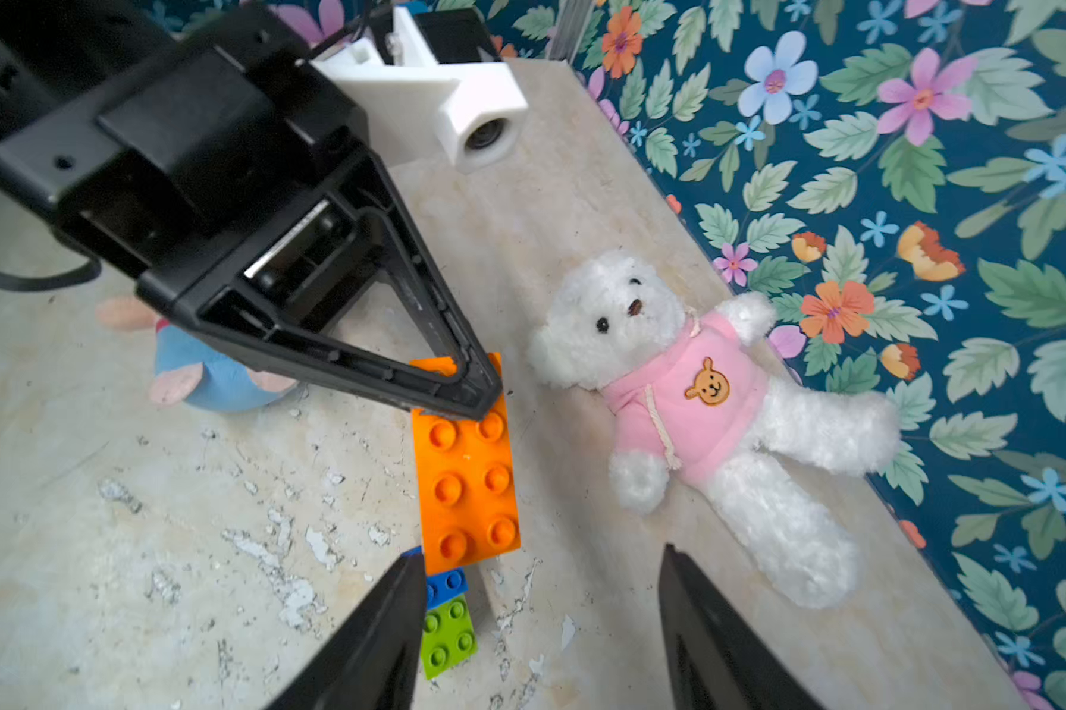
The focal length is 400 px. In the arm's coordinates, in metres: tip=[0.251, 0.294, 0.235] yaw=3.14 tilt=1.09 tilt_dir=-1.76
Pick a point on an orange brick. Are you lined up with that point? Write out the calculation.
Orange brick: at (467, 489)
Where the gripper would land if lowered vertically: (422, 614)
Gap right in the image ≈ -0.012 m, after correcting for the viewing angle (in raw pixels, the point is right of the landing spot)
Gap up in the image ≈ 0.025 m
Image right, in the arm's axes = (cos(yaw), sin(yaw)) = (cos(3.14), sin(3.14)) = (-1.000, 0.002)
Image up, in the arm's axes = (-sin(yaw), cos(yaw)) = (-0.002, -1.000)
Move = gap right × image right + gap up × image up = -0.012 × (-1.000, 0.002) + 0.025 × (-0.002, -1.000) = (0.012, -0.025) m
Target = tip + move = (0.251, 0.294) + (0.012, -0.025) = (0.263, 0.269) m
Distance to move = √(0.012² + (-0.025)²) = 0.028 m
Lined up (within 0.02 m)? 0.028 ≥ 0.02, so no
